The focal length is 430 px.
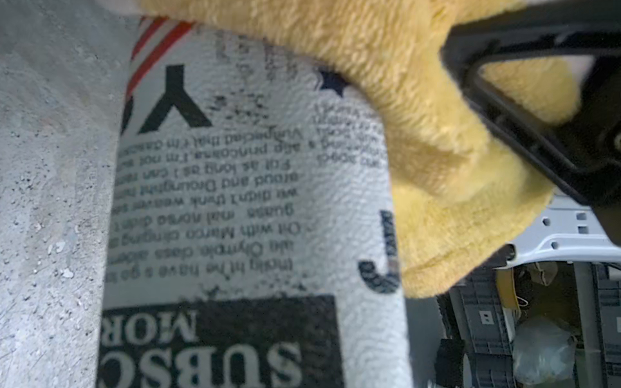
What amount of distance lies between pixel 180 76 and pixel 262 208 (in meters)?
0.030

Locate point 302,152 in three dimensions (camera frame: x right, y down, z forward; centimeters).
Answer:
(-0.2, -0.7, 8.4)

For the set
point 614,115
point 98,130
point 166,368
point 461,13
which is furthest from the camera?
point 98,130

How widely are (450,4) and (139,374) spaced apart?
0.091m

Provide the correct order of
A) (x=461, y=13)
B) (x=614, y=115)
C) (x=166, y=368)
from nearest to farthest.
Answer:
1. (x=166, y=368)
2. (x=461, y=13)
3. (x=614, y=115)

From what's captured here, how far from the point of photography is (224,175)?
0.080 m

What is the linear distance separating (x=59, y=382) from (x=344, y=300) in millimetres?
170

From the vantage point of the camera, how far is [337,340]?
0.261 feet

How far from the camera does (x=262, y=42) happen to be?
0.284 ft

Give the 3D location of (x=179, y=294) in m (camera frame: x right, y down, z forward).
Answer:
(-0.024, 0.017, 0.075)

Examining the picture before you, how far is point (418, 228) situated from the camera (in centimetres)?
14.5

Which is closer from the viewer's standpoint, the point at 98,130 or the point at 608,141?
the point at 608,141

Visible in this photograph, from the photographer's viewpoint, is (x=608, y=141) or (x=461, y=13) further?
(x=608, y=141)

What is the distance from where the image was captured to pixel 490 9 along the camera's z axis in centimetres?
10.9

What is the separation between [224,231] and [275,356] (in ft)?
0.074

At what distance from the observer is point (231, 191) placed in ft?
0.263

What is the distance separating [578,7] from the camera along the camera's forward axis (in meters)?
0.116

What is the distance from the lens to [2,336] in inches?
6.50

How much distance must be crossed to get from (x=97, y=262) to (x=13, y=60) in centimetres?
9.8

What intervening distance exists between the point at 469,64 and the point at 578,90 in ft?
0.136

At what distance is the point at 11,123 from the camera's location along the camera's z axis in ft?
0.582

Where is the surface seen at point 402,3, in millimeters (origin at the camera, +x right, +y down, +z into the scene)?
(17, -34, 84)
